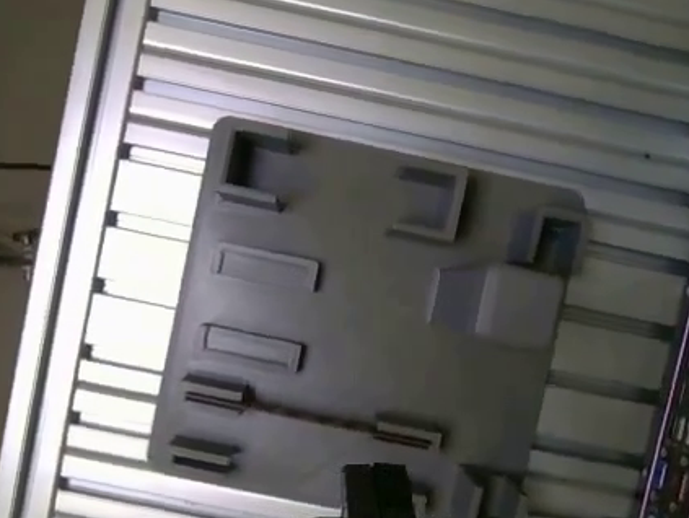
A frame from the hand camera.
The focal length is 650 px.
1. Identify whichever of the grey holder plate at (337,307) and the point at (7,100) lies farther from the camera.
the point at (7,100)
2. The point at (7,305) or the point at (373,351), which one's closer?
the point at (373,351)
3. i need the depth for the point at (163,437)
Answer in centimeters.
approximately 36 centimetres
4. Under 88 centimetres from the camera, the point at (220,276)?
yes
